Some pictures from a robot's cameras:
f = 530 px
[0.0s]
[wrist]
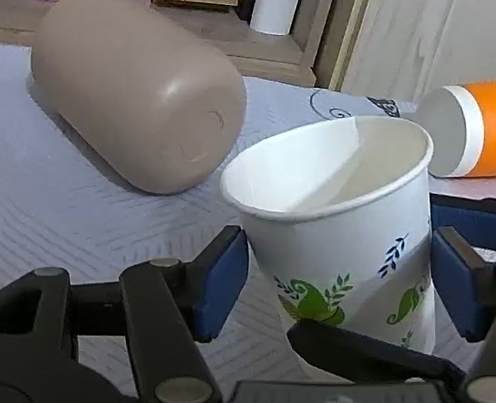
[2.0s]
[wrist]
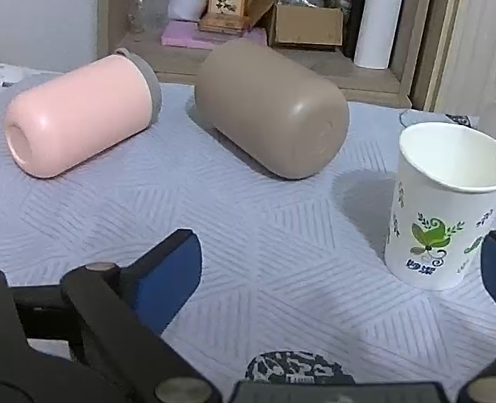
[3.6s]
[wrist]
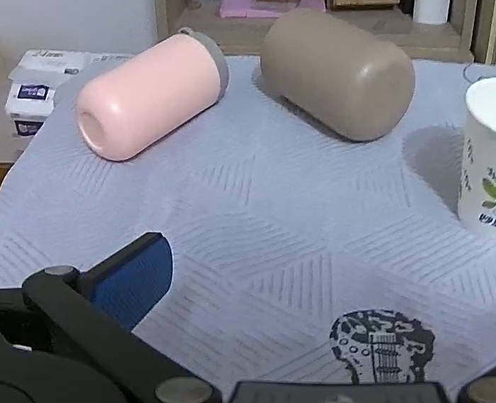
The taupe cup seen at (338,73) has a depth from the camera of thirteen inches.
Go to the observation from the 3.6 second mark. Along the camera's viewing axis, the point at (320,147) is fourteen inches out.
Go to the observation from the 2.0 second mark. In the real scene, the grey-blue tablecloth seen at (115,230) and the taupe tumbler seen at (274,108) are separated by five inches, point to point.
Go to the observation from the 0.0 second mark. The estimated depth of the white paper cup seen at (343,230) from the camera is five inches.
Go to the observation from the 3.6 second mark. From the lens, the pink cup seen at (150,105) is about fourteen inches away.
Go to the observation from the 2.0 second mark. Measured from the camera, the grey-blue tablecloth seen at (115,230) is twelve inches away.
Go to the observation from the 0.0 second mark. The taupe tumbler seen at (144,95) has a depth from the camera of eight inches.
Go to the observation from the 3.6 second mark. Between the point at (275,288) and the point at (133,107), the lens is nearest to the point at (275,288).
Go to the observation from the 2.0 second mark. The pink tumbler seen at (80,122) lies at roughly thirteen inches from the camera.
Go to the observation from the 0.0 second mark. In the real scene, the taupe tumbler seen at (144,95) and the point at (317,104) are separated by seven inches, point to point.
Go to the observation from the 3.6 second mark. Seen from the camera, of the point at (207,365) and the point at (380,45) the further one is the point at (380,45).
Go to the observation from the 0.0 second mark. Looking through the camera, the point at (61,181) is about nine inches away.
